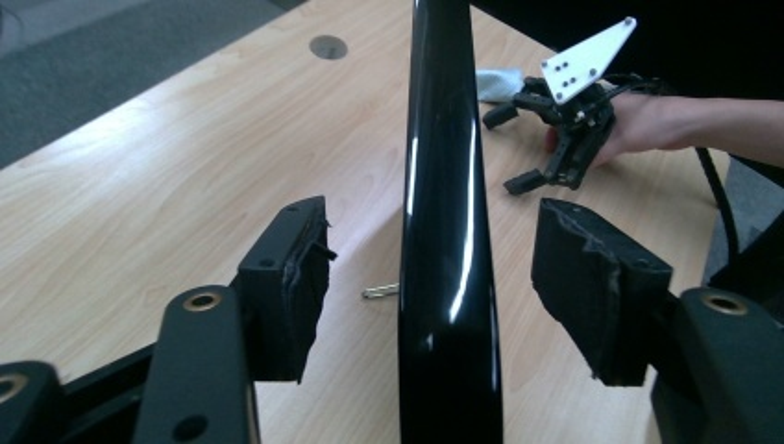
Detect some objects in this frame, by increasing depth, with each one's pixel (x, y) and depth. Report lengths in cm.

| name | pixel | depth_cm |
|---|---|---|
| small metal screw | [383, 291] | 36.0 |
| white cloth | [494, 86] | 49.7 |

